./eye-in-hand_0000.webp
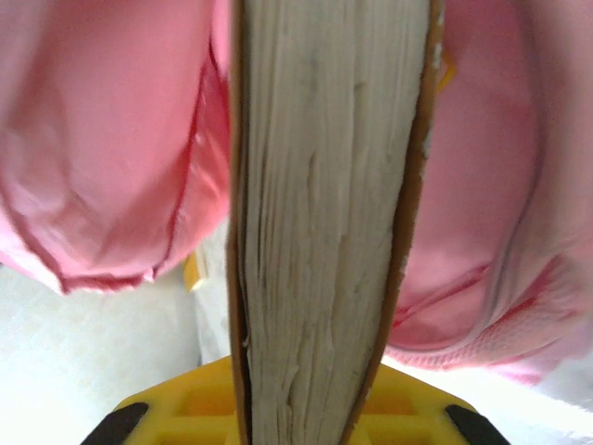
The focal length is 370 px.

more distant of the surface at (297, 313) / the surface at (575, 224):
The surface at (575, 224)
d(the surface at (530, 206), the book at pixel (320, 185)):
17 centimeters
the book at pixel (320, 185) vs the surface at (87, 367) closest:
The book at pixel (320, 185)
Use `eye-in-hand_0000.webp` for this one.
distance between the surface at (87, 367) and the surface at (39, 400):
9 centimeters
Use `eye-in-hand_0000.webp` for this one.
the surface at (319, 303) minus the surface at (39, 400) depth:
-64 centimeters
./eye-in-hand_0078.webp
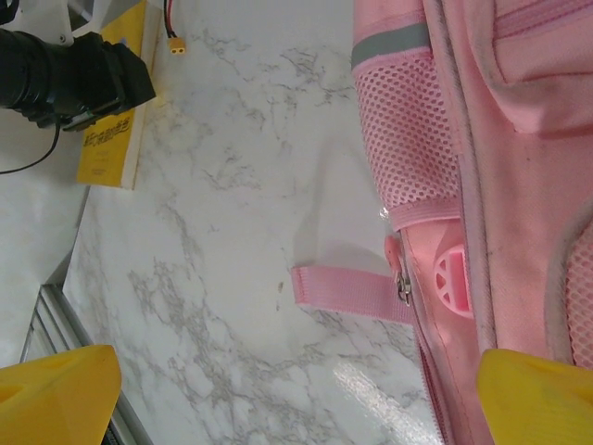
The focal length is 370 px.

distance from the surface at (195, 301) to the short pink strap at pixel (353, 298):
17 centimeters
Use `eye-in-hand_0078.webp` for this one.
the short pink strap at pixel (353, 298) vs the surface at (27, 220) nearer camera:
The short pink strap at pixel (353, 298)
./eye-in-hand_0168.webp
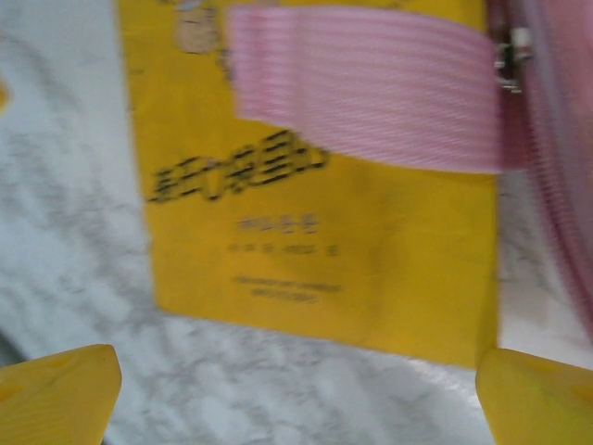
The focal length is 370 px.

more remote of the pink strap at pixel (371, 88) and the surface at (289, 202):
The surface at (289, 202)
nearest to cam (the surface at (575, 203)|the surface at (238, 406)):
The surface at (575, 203)
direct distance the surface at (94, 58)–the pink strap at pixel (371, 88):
17 centimeters
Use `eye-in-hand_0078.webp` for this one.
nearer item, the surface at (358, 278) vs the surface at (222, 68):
The surface at (358, 278)
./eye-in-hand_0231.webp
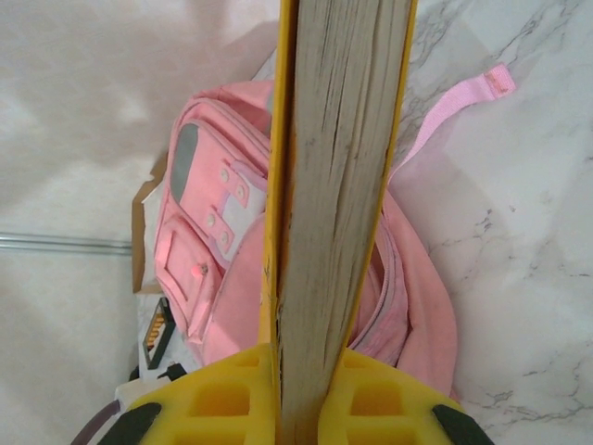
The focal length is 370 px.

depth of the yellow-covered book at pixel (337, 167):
5 centimeters
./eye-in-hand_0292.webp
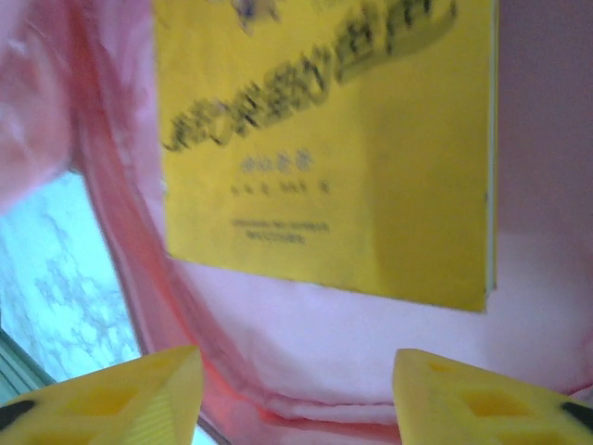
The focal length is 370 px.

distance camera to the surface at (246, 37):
13 centimeters
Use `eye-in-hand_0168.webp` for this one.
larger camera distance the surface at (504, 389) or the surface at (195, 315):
The surface at (195, 315)
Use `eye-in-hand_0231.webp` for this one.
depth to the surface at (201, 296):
43 centimeters
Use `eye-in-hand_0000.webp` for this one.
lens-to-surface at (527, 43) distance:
17 centimeters
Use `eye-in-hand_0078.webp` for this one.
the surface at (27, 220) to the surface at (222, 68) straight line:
40 centimeters
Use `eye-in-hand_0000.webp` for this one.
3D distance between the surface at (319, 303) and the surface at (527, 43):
19 centimeters
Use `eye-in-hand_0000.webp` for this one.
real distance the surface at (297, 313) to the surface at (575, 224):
17 centimeters
